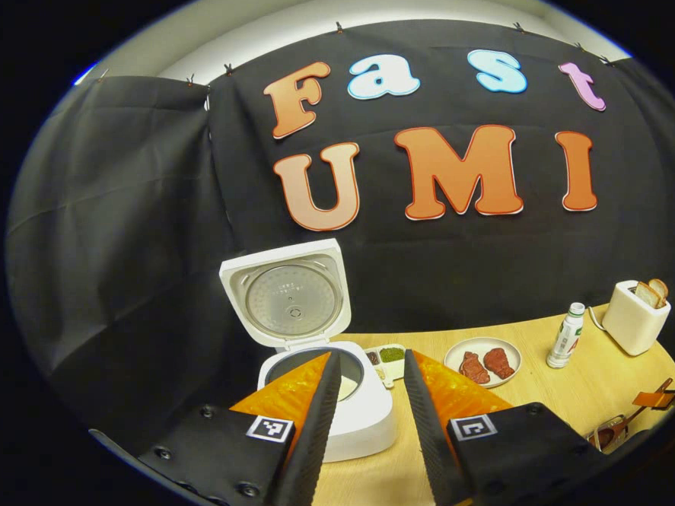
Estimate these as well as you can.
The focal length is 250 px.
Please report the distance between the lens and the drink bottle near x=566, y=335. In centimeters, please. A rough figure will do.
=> I'd estimate 32 cm.
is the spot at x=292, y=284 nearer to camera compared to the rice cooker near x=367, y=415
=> Nope.
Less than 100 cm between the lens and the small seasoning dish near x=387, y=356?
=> Yep.
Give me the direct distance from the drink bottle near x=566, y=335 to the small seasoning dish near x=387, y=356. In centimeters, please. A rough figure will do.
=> Straight line: 47 cm.
